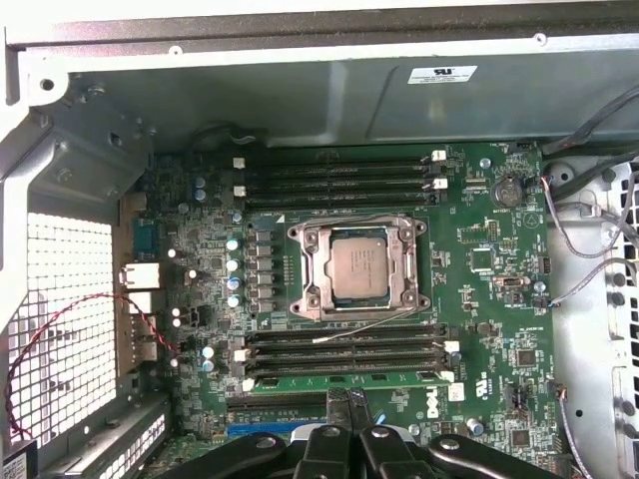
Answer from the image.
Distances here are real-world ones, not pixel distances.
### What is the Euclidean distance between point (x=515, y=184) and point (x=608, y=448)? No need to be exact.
218 millimeters.

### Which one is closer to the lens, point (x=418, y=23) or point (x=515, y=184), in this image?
Point (x=418, y=23).

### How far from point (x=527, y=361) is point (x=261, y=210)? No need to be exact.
228 millimeters.

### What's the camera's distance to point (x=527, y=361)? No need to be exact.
291 millimeters.

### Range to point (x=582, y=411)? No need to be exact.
304 millimeters.

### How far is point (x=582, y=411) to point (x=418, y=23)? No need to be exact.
314 millimeters.

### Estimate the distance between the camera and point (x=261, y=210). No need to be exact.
294 millimeters.

